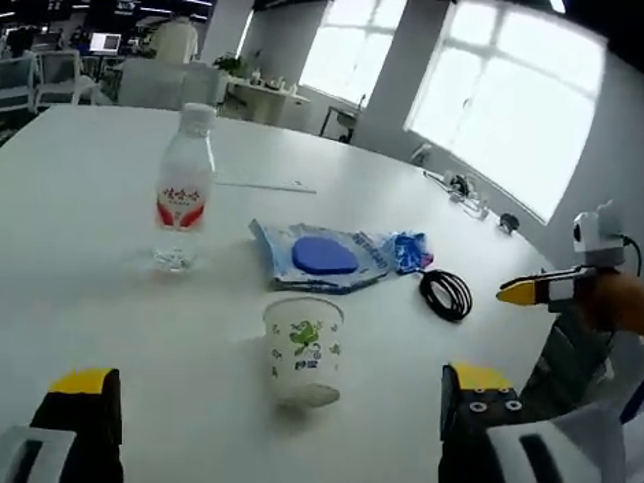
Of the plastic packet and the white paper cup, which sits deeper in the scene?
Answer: The plastic packet
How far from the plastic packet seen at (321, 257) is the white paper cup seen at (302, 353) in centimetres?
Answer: 21.0cm
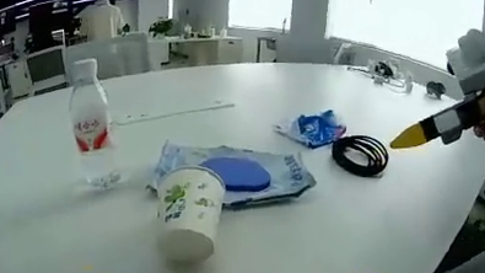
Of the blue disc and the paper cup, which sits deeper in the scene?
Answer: The blue disc
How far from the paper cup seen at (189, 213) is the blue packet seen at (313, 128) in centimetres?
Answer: 36.2cm
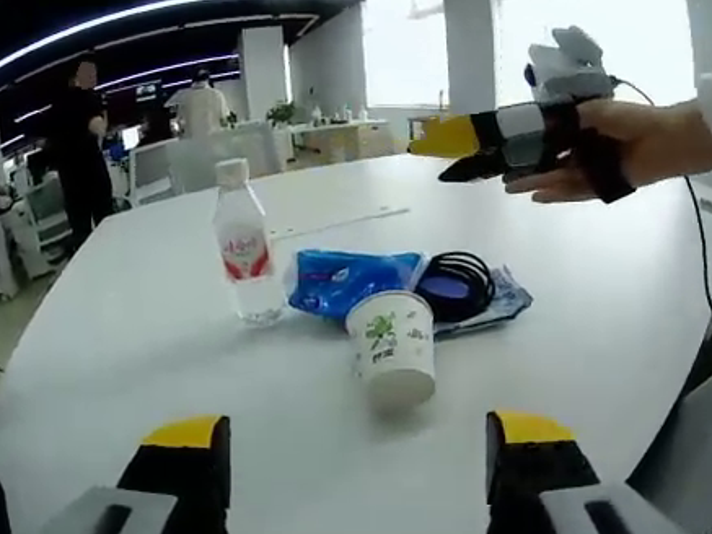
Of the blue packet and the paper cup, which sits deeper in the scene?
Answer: The blue packet
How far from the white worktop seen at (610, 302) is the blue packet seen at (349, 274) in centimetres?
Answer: 32.4cm
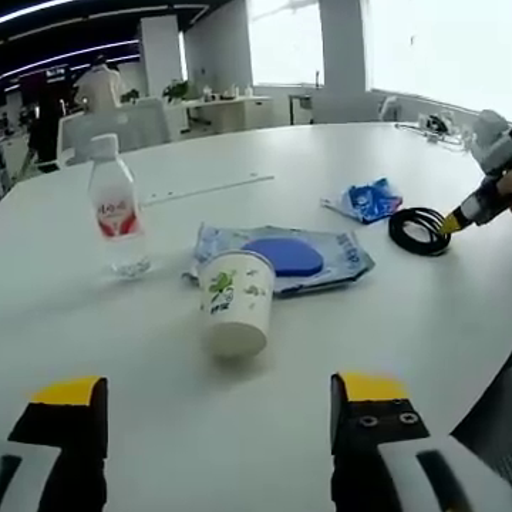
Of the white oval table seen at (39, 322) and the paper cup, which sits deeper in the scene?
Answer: The white oval table
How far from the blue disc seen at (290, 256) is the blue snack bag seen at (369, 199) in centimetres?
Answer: 22.8cm
